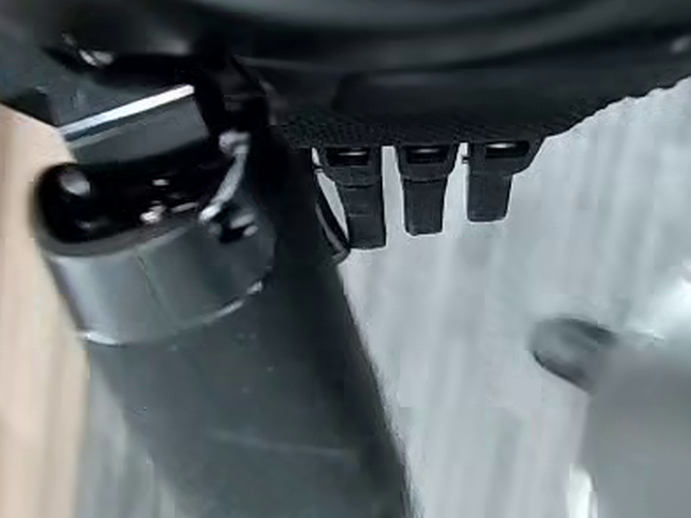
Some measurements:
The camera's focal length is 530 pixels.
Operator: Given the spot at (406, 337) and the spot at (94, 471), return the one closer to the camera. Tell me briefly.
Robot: The spot at (406, 337) is nearer the lens.
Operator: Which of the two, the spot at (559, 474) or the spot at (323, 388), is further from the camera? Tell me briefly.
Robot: The spot at (559, 474) is the farther one.
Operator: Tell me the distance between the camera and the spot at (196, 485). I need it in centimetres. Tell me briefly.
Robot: Estimated at 6.6 centimetres.
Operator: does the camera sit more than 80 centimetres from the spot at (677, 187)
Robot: No
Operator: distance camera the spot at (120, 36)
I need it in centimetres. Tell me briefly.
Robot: About 4.8 centimetres from the camera.
